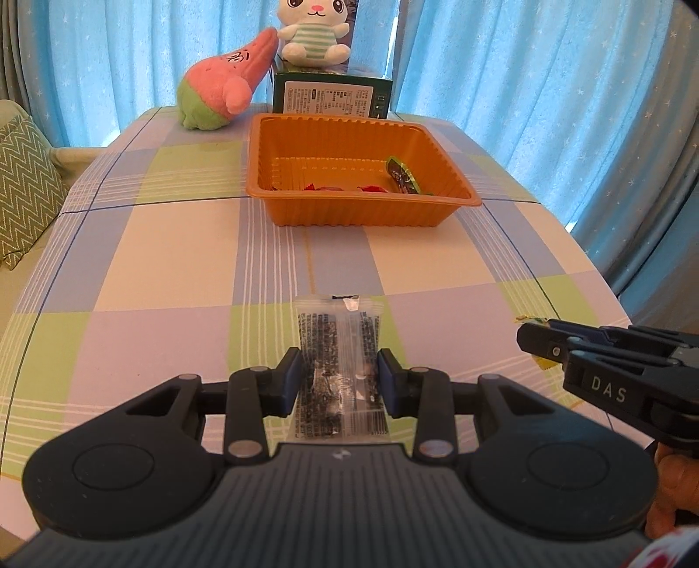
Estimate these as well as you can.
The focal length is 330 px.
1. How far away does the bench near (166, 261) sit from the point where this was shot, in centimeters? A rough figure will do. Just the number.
31
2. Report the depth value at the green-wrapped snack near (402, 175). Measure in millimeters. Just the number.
431
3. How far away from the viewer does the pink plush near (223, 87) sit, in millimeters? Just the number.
473
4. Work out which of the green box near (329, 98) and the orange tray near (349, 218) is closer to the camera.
orange tray
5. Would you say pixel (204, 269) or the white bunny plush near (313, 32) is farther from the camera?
white bunny plush near (313, 32)
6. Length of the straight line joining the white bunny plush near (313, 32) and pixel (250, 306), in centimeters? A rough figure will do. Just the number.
45
